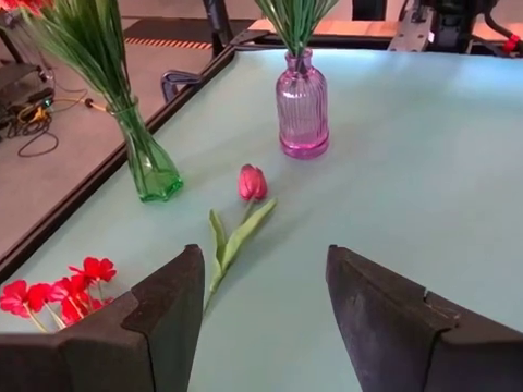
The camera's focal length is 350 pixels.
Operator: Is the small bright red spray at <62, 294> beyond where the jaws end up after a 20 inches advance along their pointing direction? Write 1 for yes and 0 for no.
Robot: 0
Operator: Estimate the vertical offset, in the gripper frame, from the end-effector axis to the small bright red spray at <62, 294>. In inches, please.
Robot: 5.7 down
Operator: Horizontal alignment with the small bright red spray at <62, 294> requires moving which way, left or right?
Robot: left
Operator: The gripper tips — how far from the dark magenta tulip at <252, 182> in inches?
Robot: 11.9
